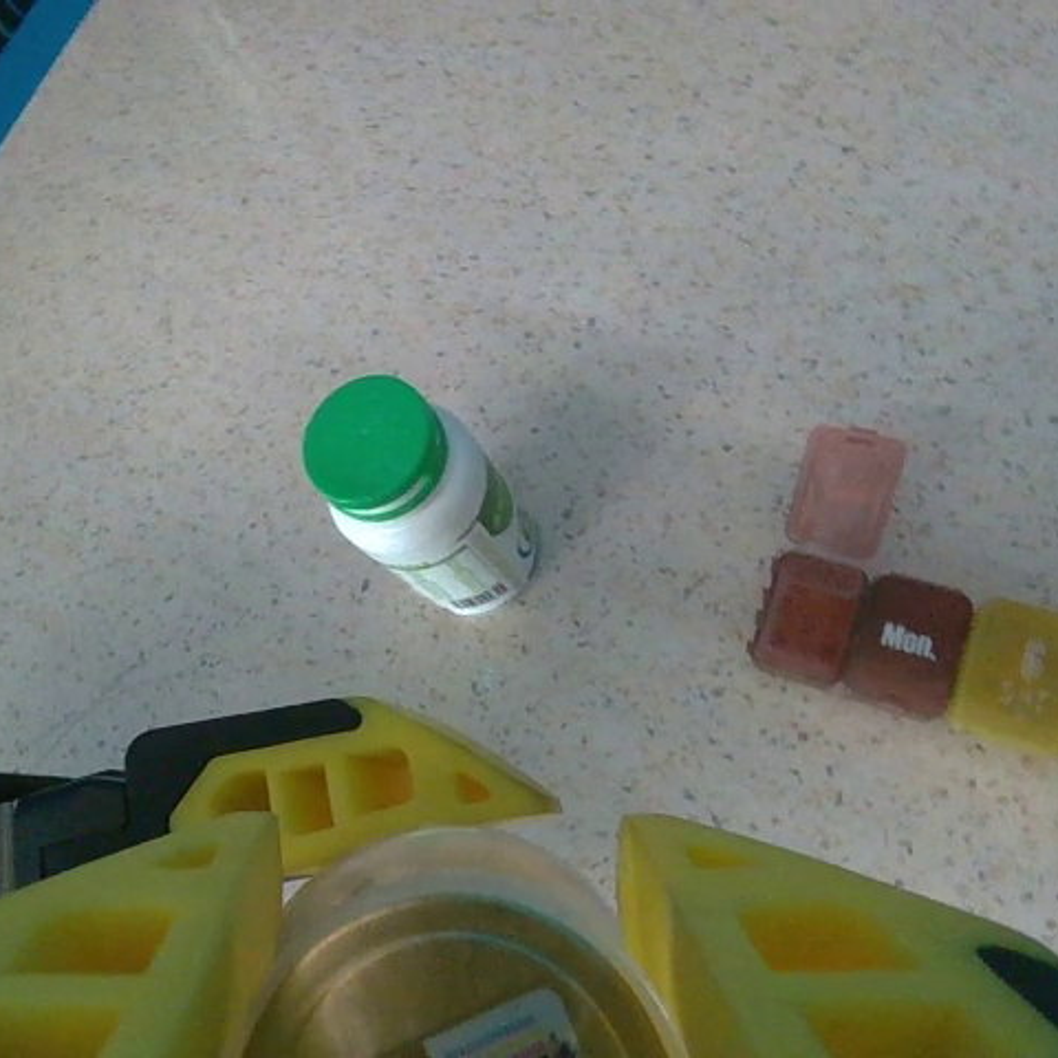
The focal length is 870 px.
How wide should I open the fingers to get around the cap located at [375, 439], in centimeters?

3.9 centimeters

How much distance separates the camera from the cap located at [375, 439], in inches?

9.5 inches

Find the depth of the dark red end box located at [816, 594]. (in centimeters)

26.6 centimeters

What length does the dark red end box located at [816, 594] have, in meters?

0.038 meters

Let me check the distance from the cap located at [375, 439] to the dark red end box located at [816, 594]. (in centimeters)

14.4 centimeters

